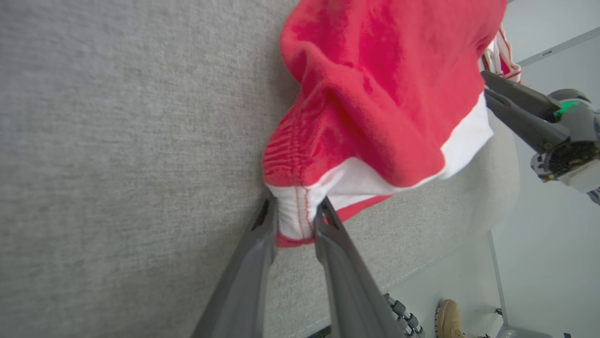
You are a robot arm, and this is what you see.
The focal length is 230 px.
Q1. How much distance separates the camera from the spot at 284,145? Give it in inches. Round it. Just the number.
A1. 4

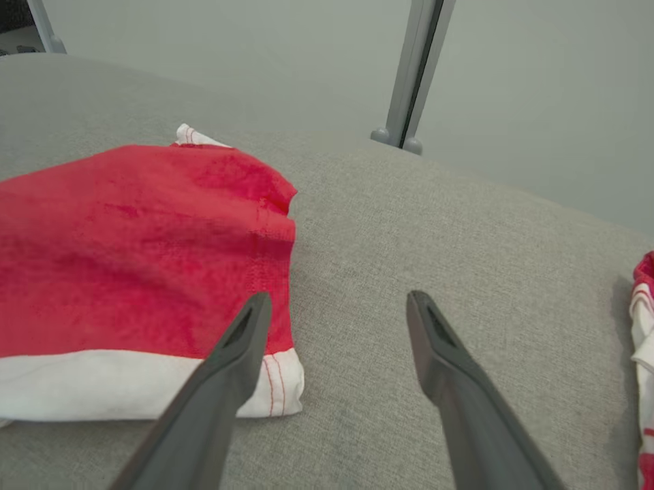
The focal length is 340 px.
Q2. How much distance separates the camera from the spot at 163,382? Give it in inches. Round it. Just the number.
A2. 5

